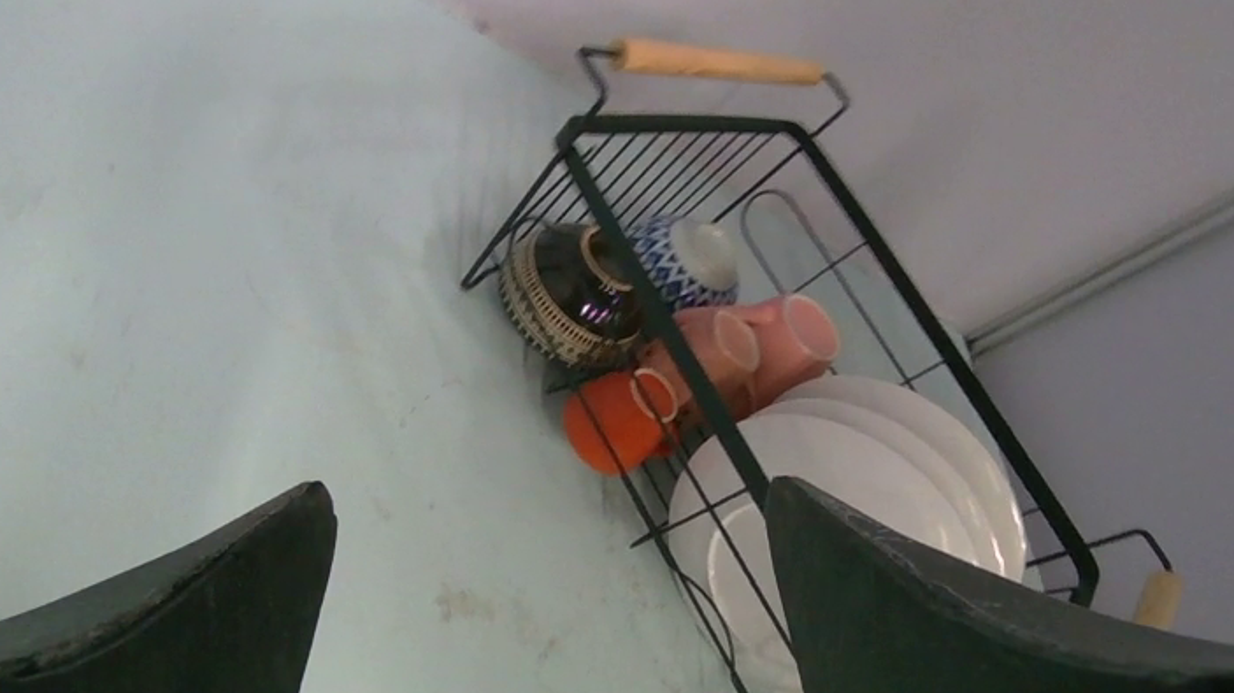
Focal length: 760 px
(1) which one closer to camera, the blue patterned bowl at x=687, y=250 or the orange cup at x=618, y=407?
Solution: The orange cup
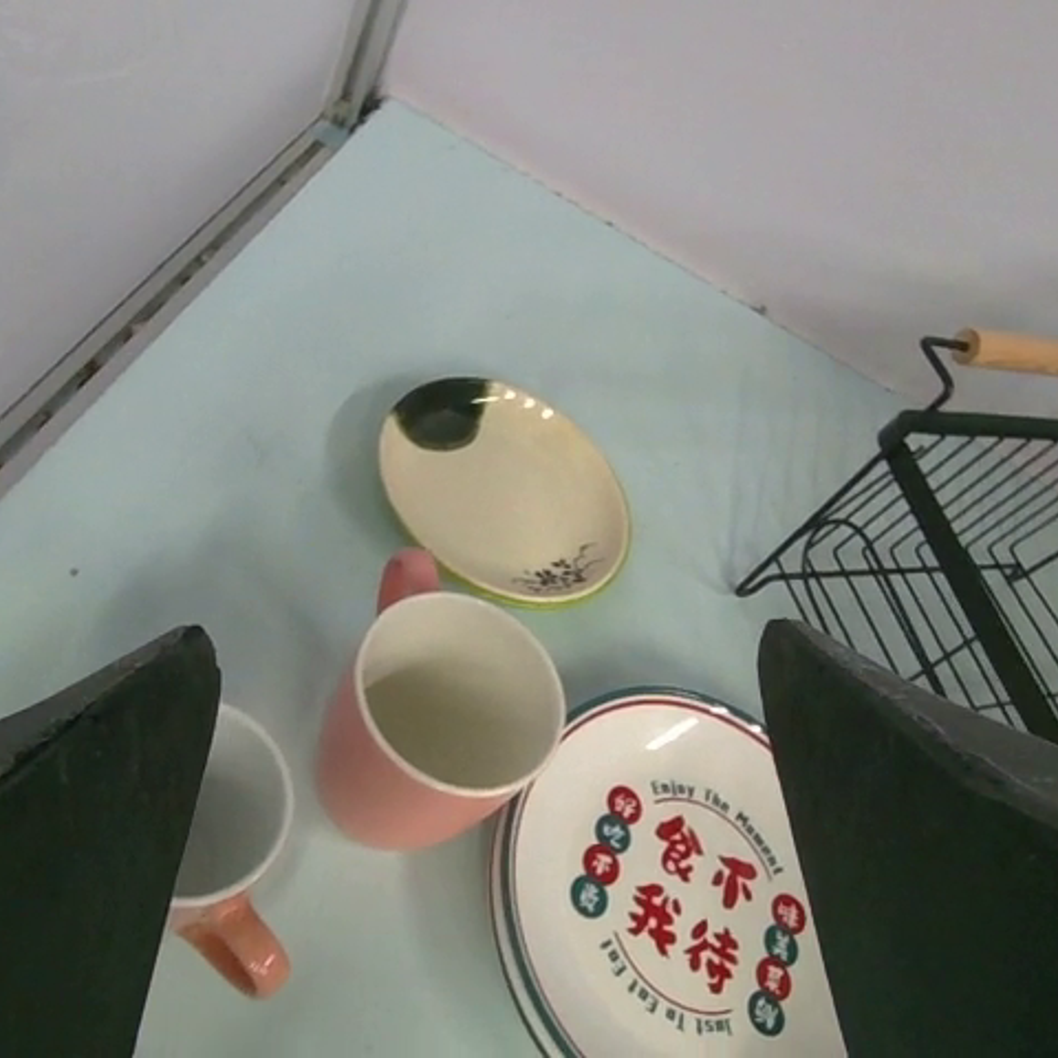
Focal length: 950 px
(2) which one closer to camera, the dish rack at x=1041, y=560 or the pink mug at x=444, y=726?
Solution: The pink mug
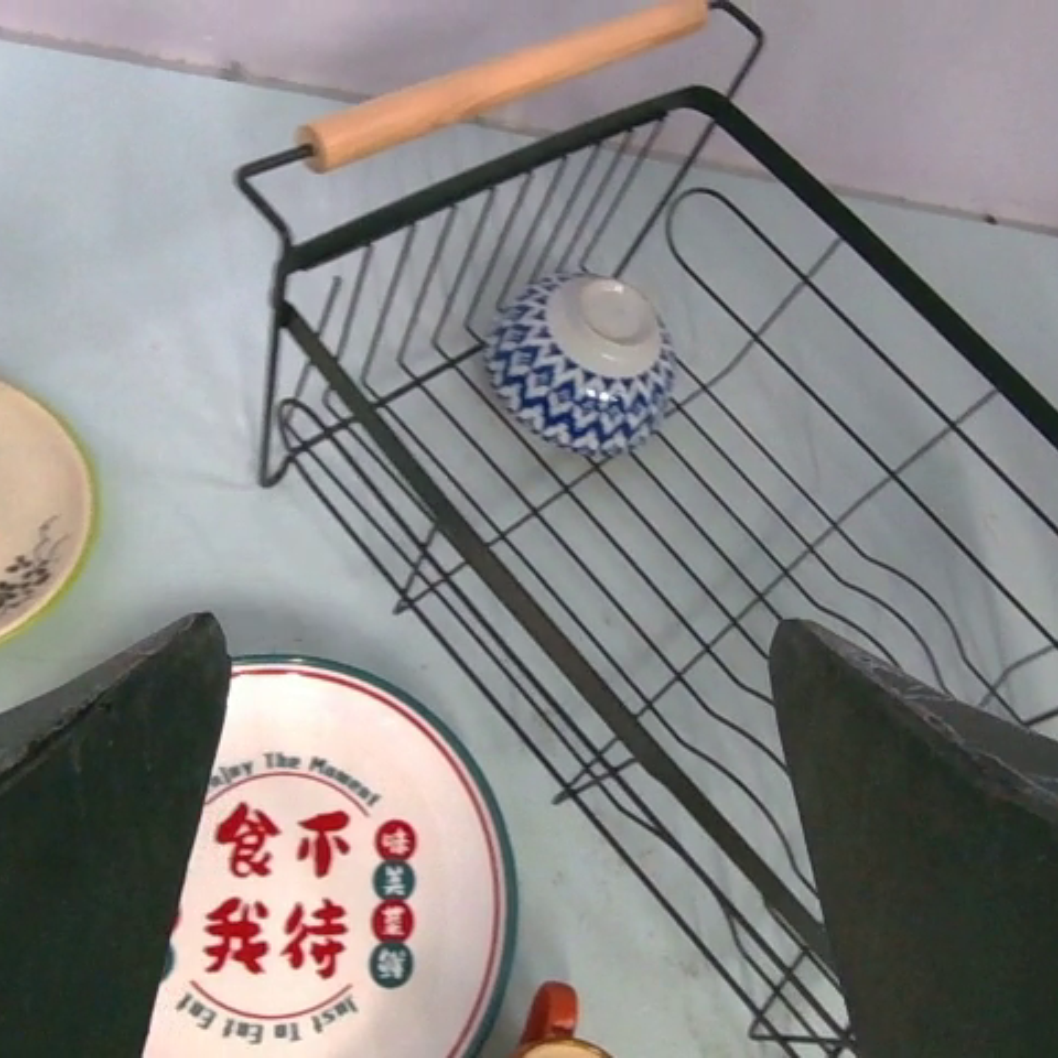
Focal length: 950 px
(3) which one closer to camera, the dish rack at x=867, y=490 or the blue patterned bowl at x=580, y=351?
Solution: The blue patterned bowl
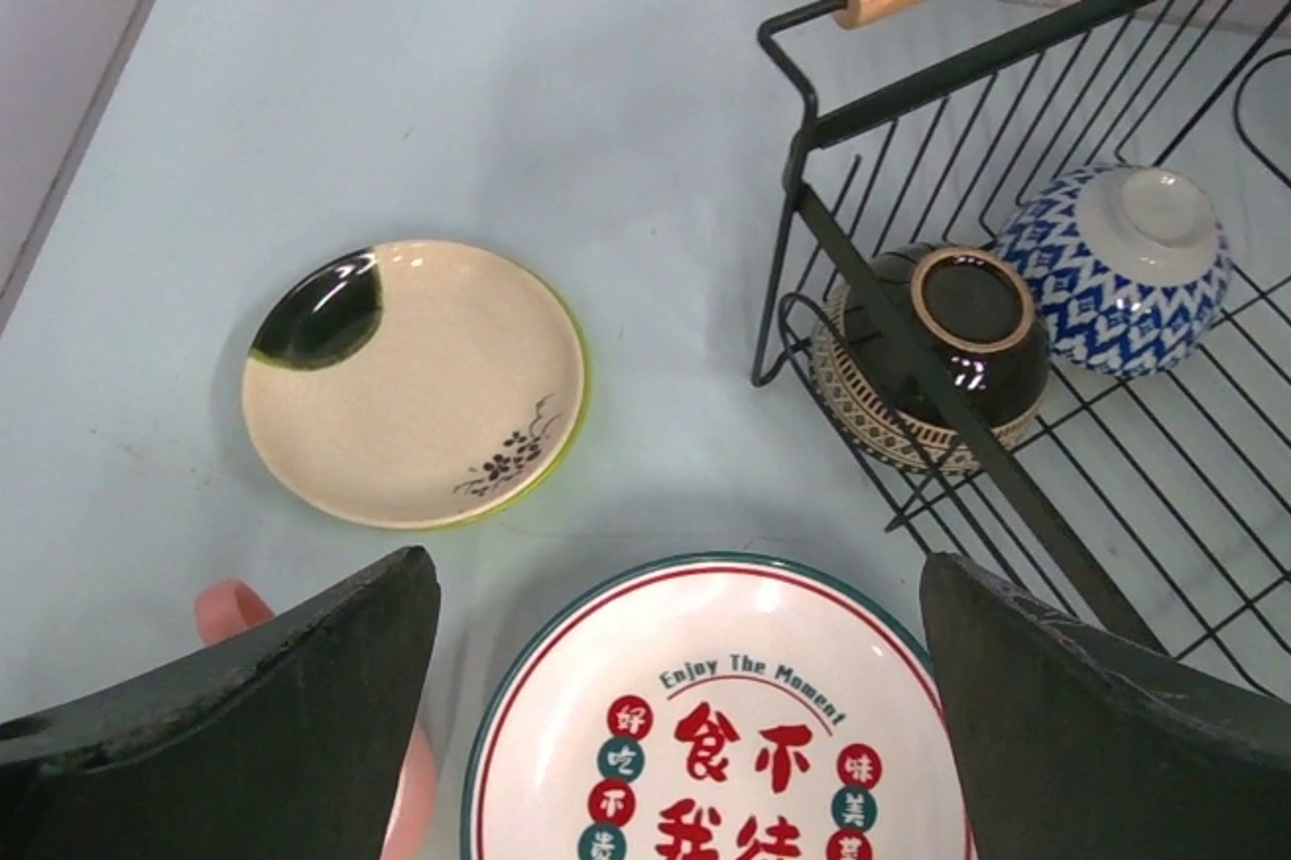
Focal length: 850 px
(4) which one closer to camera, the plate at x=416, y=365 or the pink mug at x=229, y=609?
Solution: The pink mug
